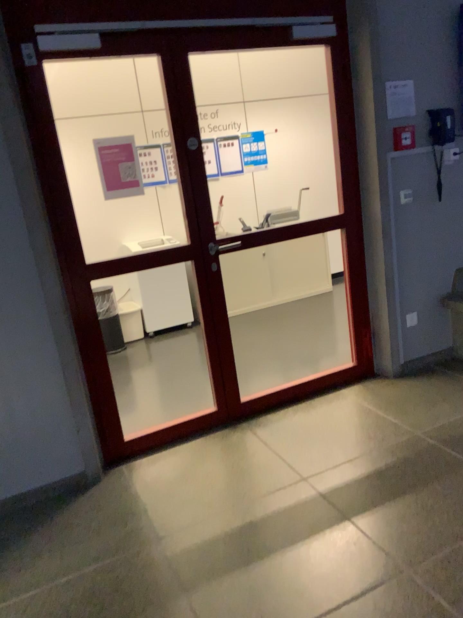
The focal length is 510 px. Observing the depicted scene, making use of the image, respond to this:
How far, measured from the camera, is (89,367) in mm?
2635

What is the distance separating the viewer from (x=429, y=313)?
3.43 m

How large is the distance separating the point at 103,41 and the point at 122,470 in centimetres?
215

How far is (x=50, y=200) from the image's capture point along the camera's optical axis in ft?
7.97

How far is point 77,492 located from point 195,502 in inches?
25.2

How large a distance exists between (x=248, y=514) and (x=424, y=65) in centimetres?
274

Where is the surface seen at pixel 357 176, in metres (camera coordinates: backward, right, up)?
(-3.10, 0.77, 0.76)

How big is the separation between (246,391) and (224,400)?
41 cm

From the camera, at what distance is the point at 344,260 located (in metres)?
3.26

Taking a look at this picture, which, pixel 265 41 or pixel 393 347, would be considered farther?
pixel 393 347

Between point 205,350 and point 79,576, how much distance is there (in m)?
1.29

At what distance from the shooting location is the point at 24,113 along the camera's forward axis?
2.28m

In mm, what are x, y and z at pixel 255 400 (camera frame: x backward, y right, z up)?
(-3082, 152, -595)

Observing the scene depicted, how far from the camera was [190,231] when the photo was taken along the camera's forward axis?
2.80m

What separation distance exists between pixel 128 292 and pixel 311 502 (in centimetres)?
314

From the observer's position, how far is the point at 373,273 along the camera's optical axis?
126 inches

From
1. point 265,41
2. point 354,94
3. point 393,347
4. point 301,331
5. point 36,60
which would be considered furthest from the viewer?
point 301,331

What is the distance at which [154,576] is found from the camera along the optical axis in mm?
1945

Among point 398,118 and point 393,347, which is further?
point 393,347

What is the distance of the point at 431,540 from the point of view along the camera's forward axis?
6.33 feet

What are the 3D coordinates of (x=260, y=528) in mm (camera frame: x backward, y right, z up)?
(-2123, 125, -942)

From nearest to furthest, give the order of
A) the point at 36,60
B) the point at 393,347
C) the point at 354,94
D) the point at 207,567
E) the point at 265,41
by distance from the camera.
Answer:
the point at 207,567 → the point at 36,60 → the point at 265,41 → the point at 354,94 → the point at 393,347

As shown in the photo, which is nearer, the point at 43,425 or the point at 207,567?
the point at 207,567
